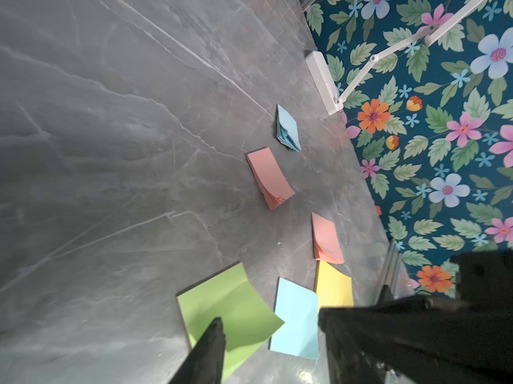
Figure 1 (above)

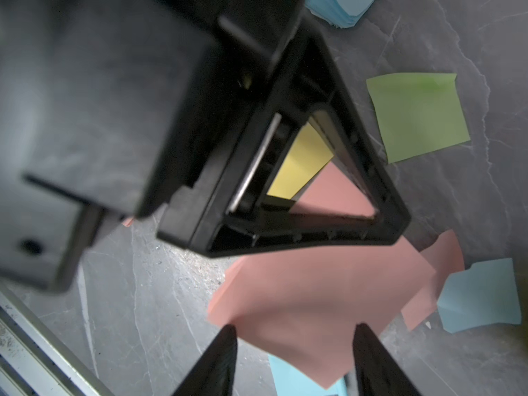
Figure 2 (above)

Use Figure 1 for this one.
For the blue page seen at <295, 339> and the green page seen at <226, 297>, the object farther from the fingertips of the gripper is the blue page.
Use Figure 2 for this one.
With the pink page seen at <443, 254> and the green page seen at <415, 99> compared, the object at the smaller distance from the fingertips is the pink page.
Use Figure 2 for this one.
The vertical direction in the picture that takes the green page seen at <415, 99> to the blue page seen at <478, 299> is down.
